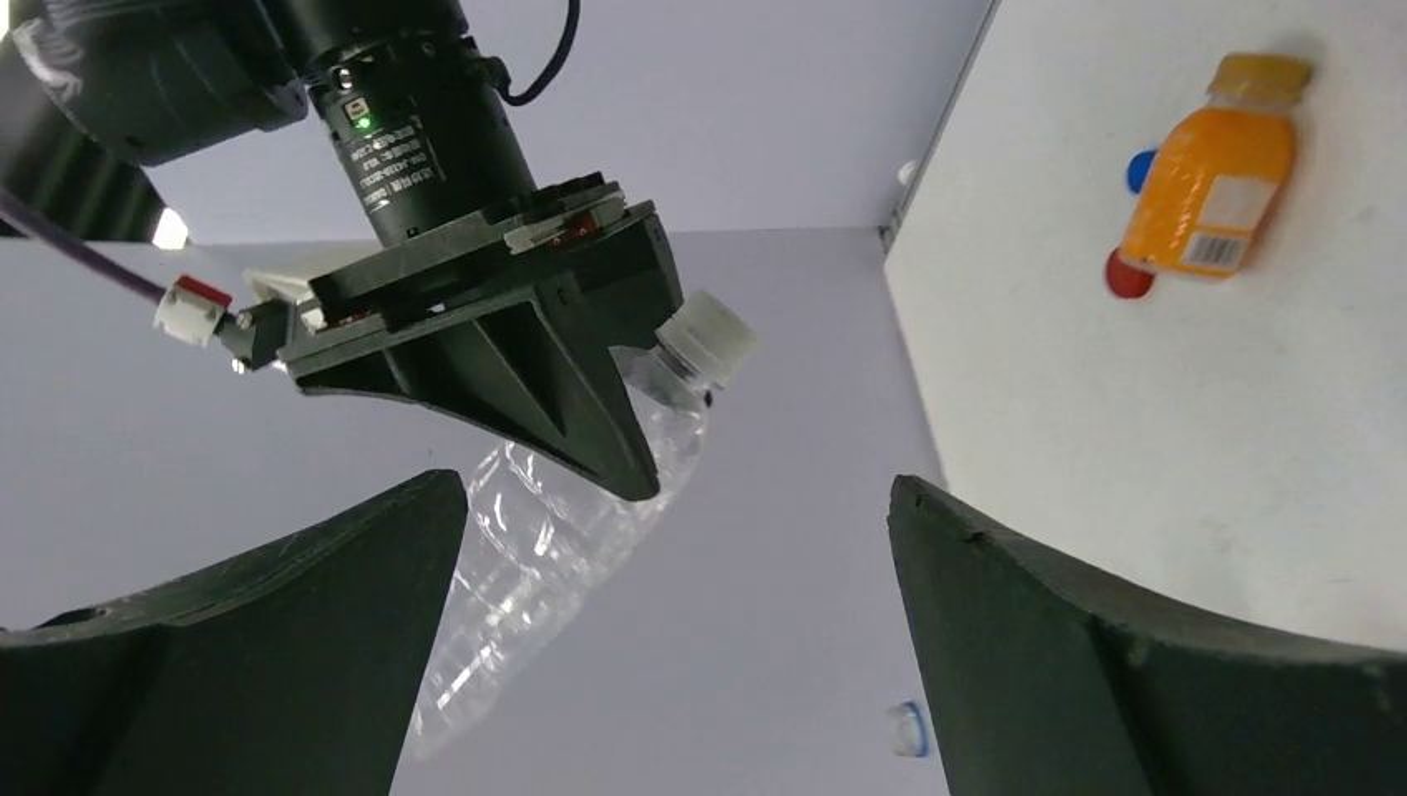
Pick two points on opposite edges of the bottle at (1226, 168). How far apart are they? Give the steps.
Actual size ~ 6.5 cm
Edges: (1168, 138), (1279, 196)
Size in pixels = sqrt((1279 - 1168)**2 + (196 - 138)**2) = 125 px
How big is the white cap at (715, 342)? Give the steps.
Actual size ~ 2.9 cm
Edges: (677, 311), (742, 364)
Size in pixels = sqrt((742 - 677)**2 + (364 - 311)**2) = 84 px
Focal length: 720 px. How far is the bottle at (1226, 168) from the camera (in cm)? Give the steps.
Depth = focal length * actual size / size in pixels = 720 * 6.5 / 125 = 37.4 cm
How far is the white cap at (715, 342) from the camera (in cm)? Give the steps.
Depth = focal length * actual size / size in pixels = 720 * 2.9 / 84 = 24.9 cm
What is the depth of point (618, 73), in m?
0.795
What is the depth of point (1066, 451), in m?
0.615
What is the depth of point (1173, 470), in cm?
49.5
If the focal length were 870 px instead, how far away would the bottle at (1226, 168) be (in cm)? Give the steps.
Depth = focal length * actual size / size in pixels = 870 * 6.5 / 125 = 45.2 cm
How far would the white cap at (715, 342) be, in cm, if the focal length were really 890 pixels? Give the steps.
Depth = focal length * actual size / size in pixels = 890 * 2.9 / 84 = 30.7 cm
